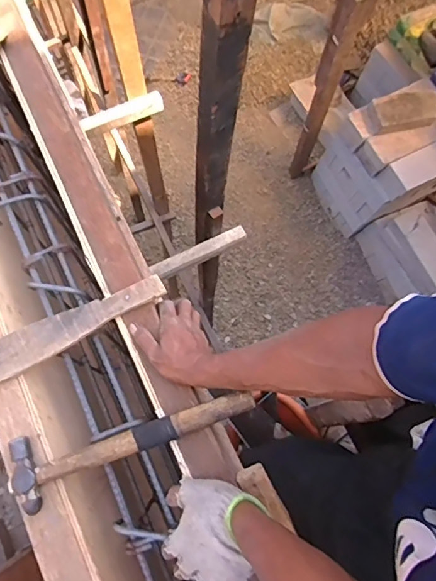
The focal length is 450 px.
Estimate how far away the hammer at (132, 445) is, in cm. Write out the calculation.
Edges: (19, 505), (249, 393)
Actual size across the line of sight ≈ 33.7 cm
Size in the image = sqrt((249 - 19)^2 + (505 - 393)^2) = 256 px
Depth = focal length * actual size / size in the image = 450 * 33.7 / 256 = 59.2 cm
